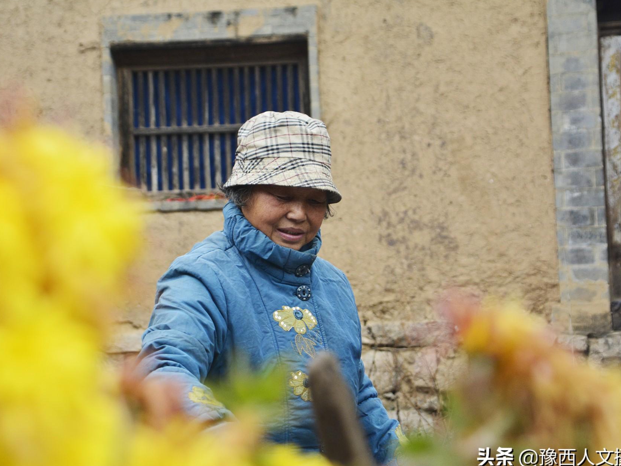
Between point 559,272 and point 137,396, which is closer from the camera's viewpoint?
point 137,396

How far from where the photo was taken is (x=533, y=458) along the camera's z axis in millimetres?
758

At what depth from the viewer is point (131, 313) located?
523cm

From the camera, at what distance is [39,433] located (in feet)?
1.70

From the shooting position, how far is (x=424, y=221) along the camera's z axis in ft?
19.1

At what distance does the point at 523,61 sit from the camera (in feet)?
19.1

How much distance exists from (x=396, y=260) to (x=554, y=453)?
5.05m

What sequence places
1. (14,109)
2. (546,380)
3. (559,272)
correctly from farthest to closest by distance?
(559,272), (546,380), (14,109)

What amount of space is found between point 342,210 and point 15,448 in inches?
210

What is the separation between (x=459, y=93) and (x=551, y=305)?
5.80 feet

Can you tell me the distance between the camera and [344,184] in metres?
5.84

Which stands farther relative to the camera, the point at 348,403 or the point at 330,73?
the point at 330,73

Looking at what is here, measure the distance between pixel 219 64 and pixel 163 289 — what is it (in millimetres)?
4465

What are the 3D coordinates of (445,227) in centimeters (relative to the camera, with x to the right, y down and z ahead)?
(104, -4, 581)

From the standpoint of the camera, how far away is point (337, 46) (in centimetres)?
589

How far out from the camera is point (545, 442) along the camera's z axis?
736 millimetres

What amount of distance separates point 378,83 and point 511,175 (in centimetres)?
125

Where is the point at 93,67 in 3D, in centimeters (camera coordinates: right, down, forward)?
(-172, -132, 590)

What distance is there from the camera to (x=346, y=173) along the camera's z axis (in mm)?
5832

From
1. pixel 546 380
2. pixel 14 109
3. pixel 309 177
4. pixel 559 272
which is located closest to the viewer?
pixel 14 109

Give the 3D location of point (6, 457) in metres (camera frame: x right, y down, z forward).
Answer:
(-0.21, 0.16, 0.52)

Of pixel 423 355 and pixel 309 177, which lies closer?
pixel 423 355

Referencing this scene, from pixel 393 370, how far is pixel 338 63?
241 centimetres
